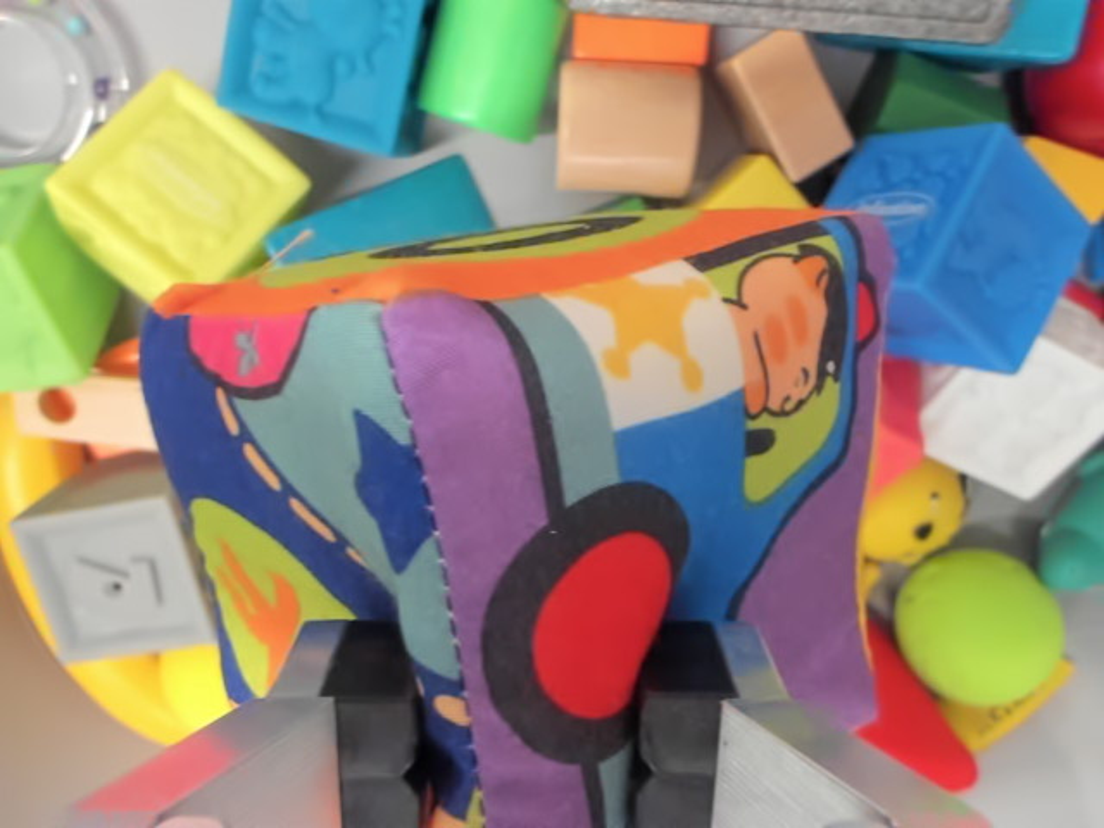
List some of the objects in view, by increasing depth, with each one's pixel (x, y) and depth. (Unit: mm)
blue toy block: [985, 242], 252 mm
blue toy block: [1041, 31], 265 mm
blue toy block: [338, 71], 269 mm
yellow toy block: [176, 187], 271 mm
green cylinder block: [490, 66], 278 mm
wooden block: [777, 88], 278 mm
wooden block: [635, 128], 284 mm
green toy block: [901, 92], 285 mm
yellow toy block: [752, 181], 287 mm
green toy block: [57, 306], 288 mm
wooden block: [594, 35], 290 mm
gray toy block: [112, 566], 291 mm
white toy block: [1016, 433], 301 mm
wooden block: [111, 411], 311 mm
blue toy block: [442, 197], 314 mm
yellow toy head: [920, 511], 327 mm
green ball: [980, 628], 330 mm
yellow toy block: [977, 728], 352 mm

